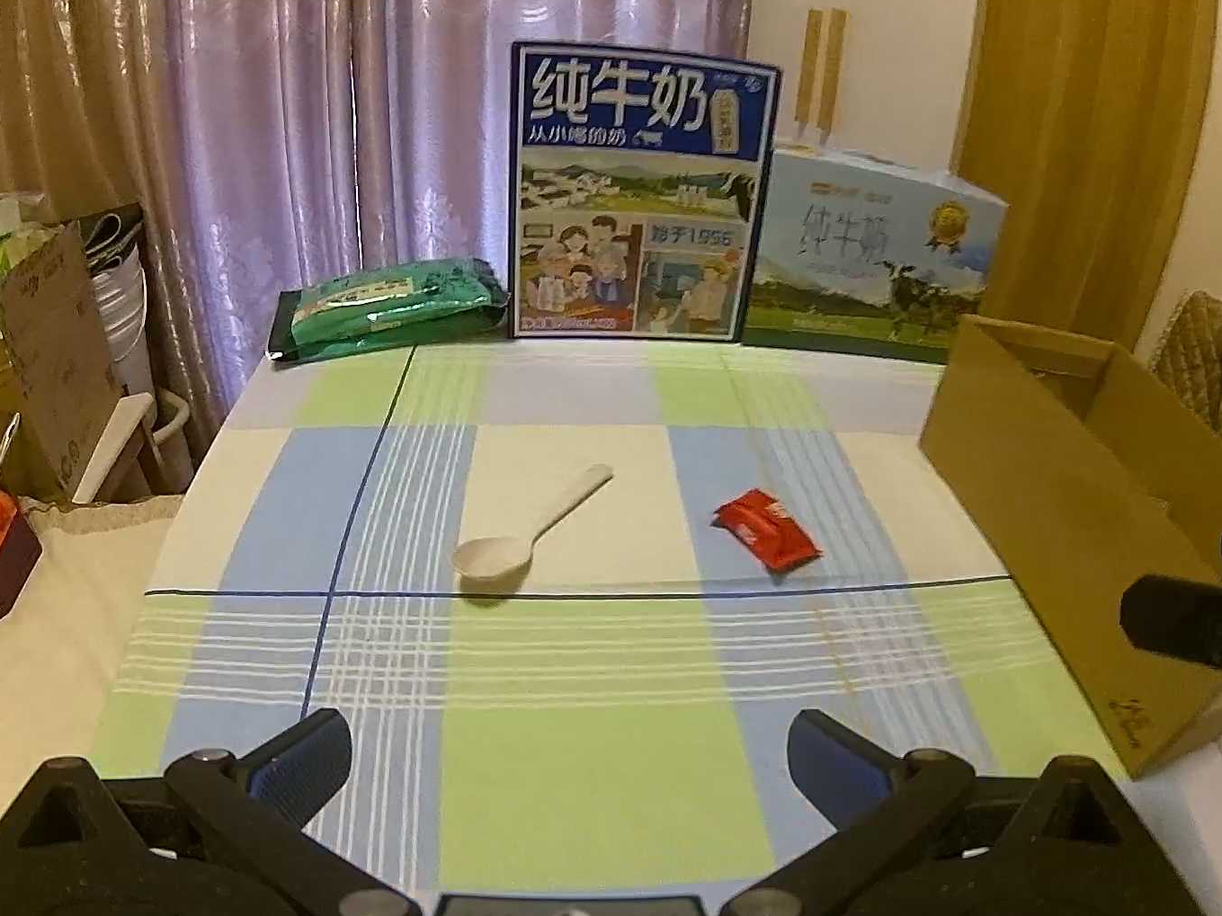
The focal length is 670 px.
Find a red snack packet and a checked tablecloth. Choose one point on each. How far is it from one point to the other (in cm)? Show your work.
Red snack packet: at (766, 538), depth ≈ 40.9 cm
Checked tablecloth: at (576, 680), depth ≈ 34.4 cm
Difference across the image ≈ 14.1 cm
Depth difference = 40.9 − 34.4 = 6.5 cm
Total distance = √(difference across the image² + depth difference²) = √(14.1² + 6.5²) = 15.5 cm
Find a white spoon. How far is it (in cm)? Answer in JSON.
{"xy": [521, 546], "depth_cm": 40.1}
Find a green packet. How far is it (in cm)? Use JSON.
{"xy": [396, 305], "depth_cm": 56.1}
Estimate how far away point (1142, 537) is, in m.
0.282
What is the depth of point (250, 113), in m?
1.118
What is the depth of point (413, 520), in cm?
42.3
